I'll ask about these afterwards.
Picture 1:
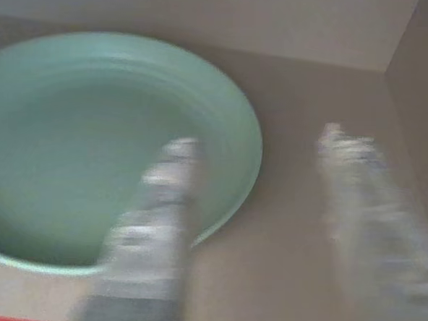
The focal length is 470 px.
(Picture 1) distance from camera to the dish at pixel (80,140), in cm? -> 31 cm
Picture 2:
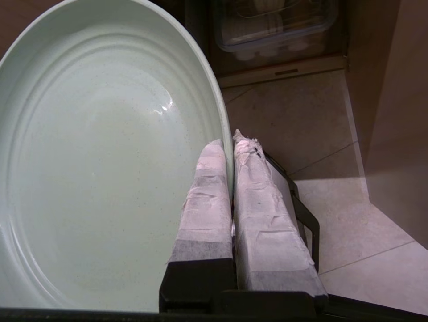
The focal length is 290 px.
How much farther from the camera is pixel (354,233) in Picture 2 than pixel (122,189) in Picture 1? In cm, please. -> 62 cm
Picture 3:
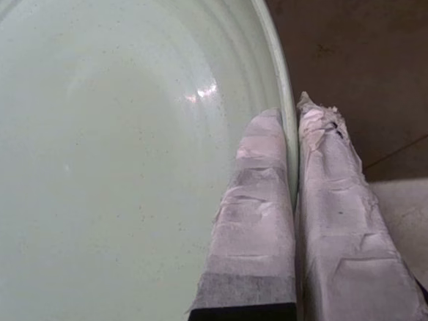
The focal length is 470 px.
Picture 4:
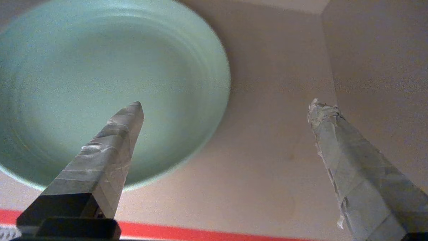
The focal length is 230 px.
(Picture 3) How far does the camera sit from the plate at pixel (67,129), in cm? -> 19 cm
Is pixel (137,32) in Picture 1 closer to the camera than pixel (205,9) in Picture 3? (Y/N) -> N
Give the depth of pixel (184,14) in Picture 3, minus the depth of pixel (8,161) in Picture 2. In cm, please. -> -4 cm
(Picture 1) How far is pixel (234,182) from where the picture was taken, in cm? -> 29 cm
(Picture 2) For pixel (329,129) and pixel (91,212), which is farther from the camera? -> pixel (329,129)
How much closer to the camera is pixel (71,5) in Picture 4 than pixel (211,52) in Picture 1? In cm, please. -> 18 cm
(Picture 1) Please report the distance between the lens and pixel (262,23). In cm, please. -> 39 cm
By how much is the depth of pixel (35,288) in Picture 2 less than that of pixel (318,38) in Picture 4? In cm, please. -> 8 cm
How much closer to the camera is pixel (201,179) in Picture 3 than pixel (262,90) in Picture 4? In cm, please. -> 6 cm
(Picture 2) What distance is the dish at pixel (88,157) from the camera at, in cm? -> 19 cm
